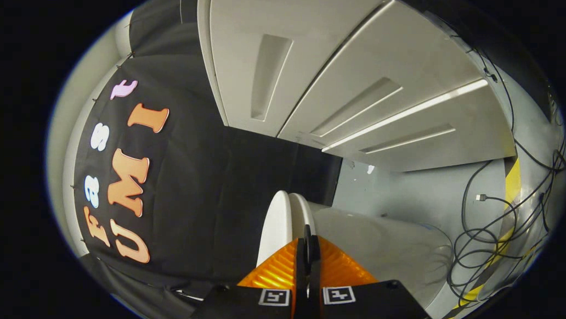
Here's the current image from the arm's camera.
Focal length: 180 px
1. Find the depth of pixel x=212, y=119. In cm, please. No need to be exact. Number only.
95
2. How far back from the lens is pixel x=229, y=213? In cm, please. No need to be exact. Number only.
96
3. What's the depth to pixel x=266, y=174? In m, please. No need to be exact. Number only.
1.03
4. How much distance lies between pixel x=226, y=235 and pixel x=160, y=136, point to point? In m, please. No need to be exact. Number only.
0.76
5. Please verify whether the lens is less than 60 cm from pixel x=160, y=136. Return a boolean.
false
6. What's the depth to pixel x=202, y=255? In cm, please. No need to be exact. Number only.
89
